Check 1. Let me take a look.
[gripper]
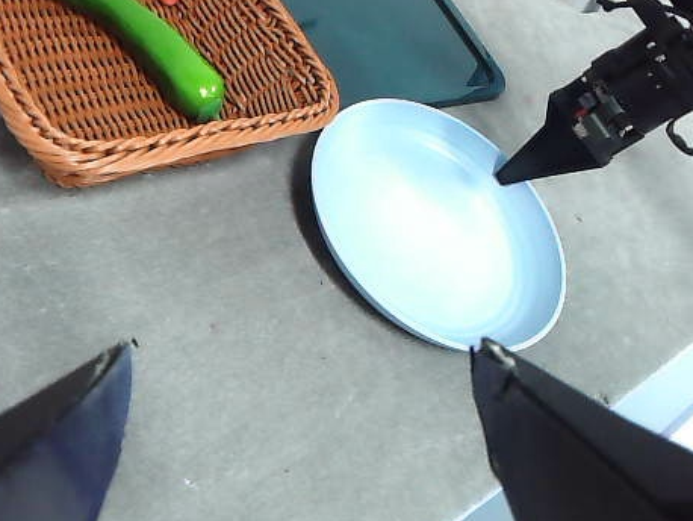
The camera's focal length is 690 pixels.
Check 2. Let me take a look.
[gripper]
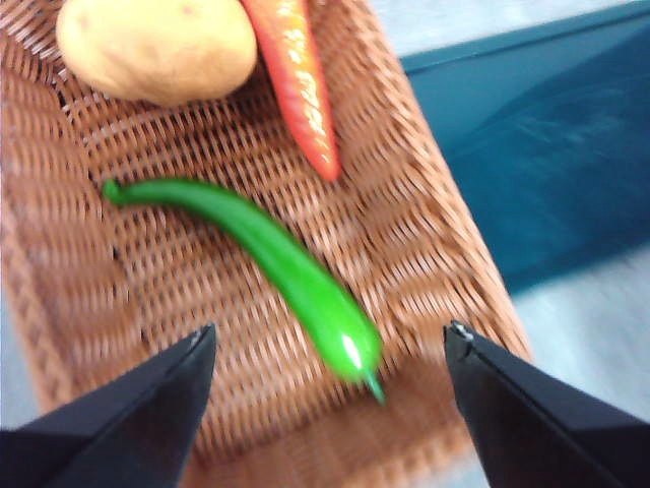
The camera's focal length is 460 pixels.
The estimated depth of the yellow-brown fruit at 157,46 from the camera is 21.5 cm.
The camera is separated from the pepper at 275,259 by 22.8 cm.
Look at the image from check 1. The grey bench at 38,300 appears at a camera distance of 32.3 cm.
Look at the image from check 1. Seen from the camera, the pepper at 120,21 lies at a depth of 39.1 cm.
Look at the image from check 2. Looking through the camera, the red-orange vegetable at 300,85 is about 24.4 cm away.
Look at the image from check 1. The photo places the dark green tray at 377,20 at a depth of 58.4 cm.
